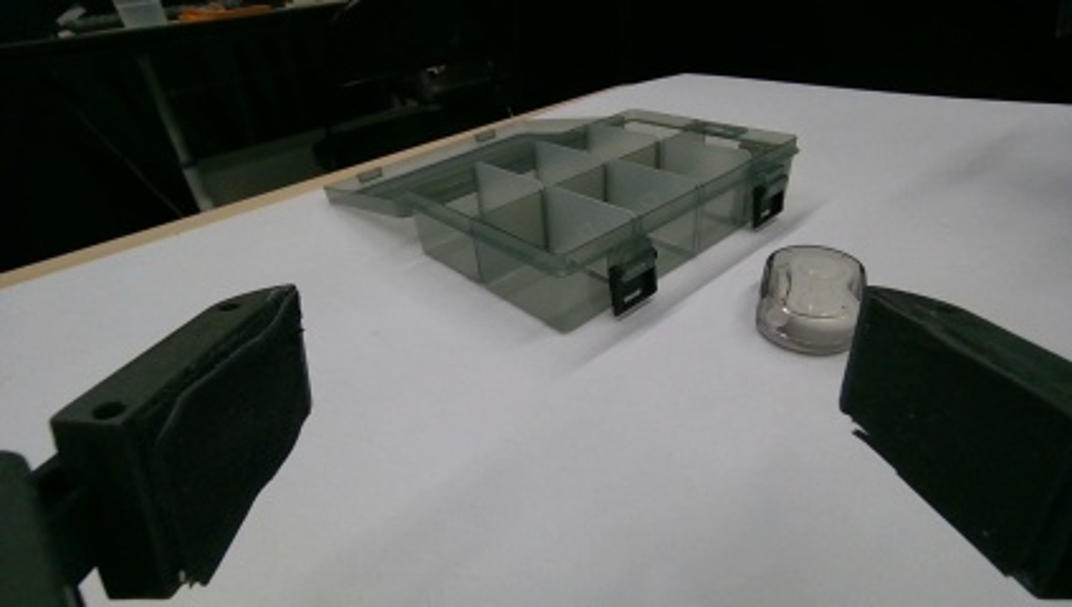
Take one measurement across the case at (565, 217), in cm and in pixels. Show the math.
True size ≈ 21.5 cm
Edge pixels: (435, 259), (794, 145)
Size in pixels = √((794 − 435)² + (259 − 145)²) = 377 px
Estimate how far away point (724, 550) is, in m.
0.15
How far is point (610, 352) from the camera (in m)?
0.23
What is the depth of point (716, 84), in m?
0.63
